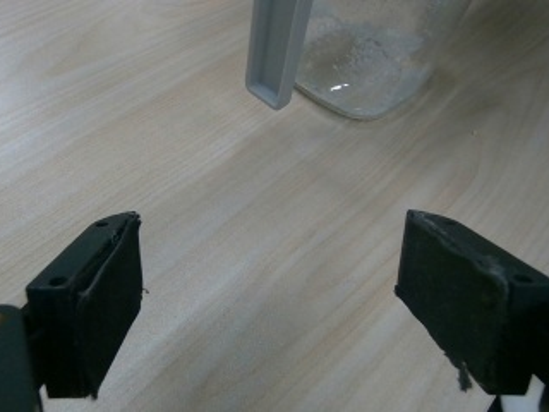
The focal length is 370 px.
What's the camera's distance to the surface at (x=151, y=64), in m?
0.206
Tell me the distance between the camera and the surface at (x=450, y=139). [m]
0.194
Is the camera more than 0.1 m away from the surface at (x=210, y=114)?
yes
